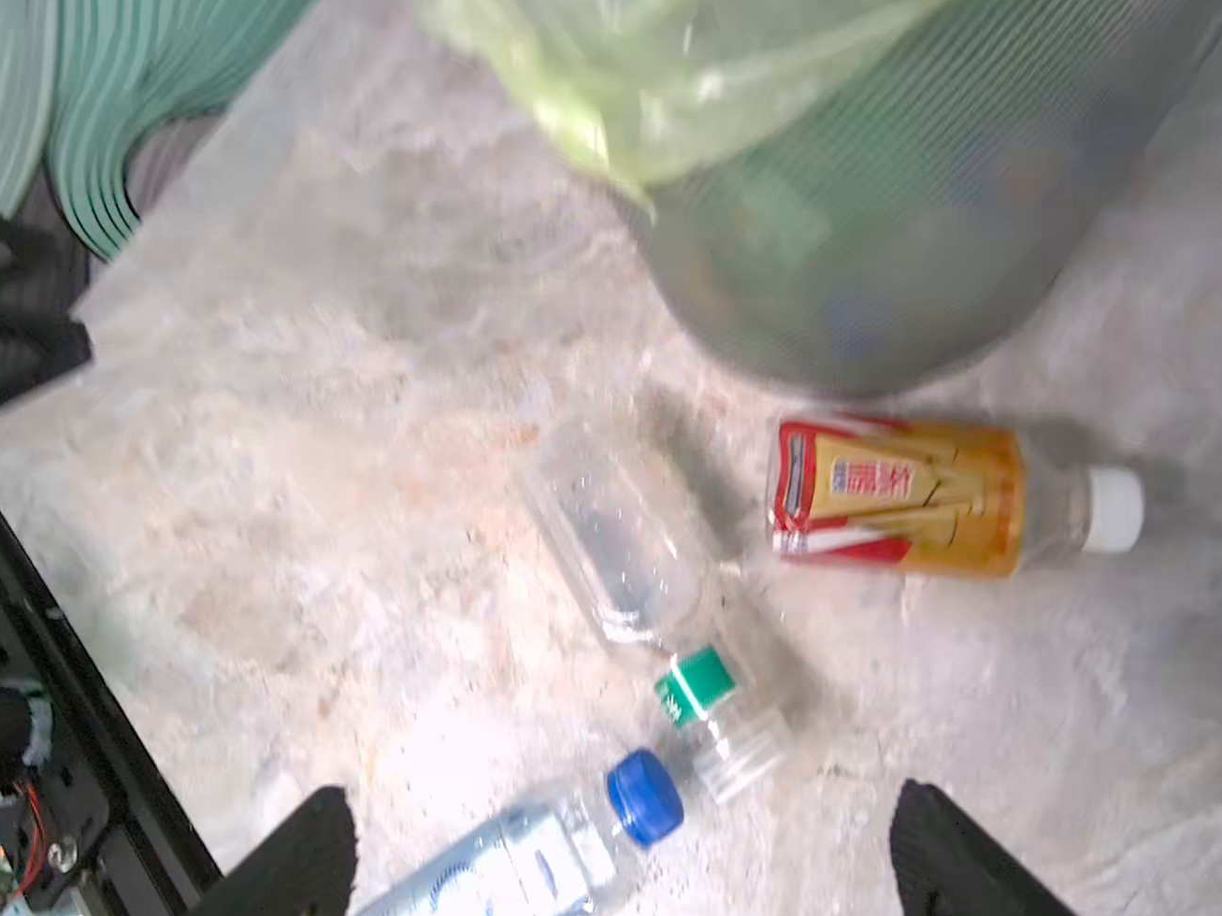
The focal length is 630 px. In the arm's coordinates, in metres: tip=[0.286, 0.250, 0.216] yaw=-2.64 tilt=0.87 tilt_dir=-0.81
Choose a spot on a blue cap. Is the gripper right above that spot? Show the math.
Blue cap: pixel (639, 787)
Spot straight below the gripper: (732, 759)
Error right in the picture ≈ -0.038 m
Error up in the picture ≈ -0.010 m
Picture right, in the arm's axes = (cos(yaw), sin(yaw)) = (cos(-2.64), sin(-2.64)) = (-0.877, -0.481)
Picture up, in the arm's axes = (-sin(yaw), cos(yaw)) = (0.481, -0.877)
Move = error right × picture right + error up × picture up = -0.038 × (-0.877, -0.481) + (-0.010) × (0.481, -0.877) = (0.029, 0.027) m
Goal = tip + move = (0.286, 0.250) + (0.029, 0.027) = (0.315, 0.277) m
Distance to move = √(0.029² + 0.027²) = 0.040 m
Lined up (within 0.02 m)? 0.040 ≥ 0.02, so no
